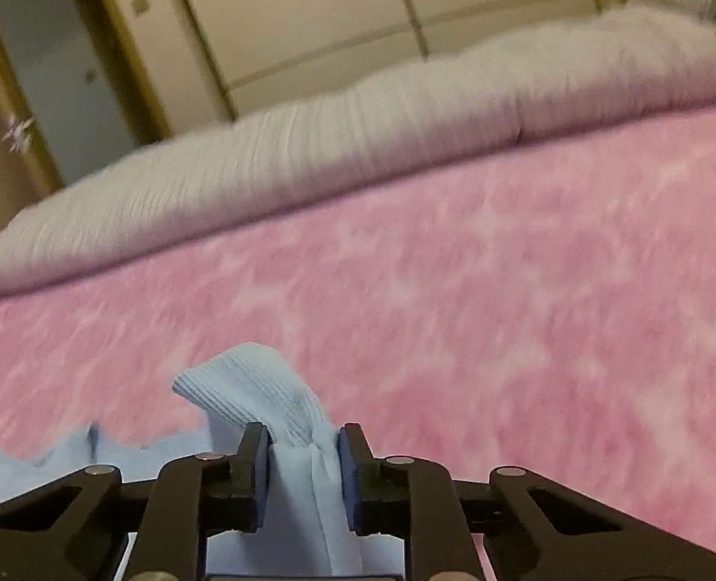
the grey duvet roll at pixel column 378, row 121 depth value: 79.9 centimeters.
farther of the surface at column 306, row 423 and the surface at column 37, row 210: The surface at column 37, row 210.
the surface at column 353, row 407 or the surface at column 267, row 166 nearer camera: The surface at column 353, row 407.
